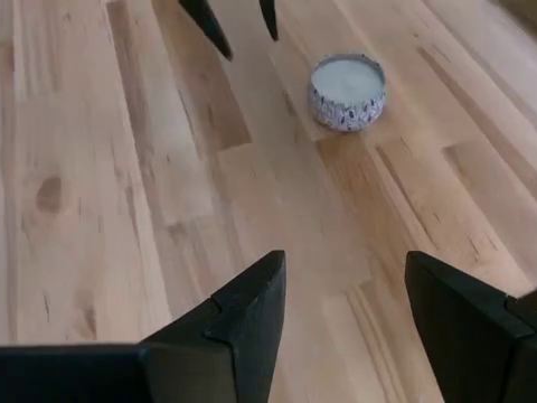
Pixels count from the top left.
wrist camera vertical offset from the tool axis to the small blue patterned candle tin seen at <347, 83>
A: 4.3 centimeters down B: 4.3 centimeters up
B
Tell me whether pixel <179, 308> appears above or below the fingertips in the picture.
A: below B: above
A
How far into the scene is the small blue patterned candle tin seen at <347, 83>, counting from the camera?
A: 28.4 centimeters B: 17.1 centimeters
A
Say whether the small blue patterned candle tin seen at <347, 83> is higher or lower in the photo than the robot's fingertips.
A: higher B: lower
A
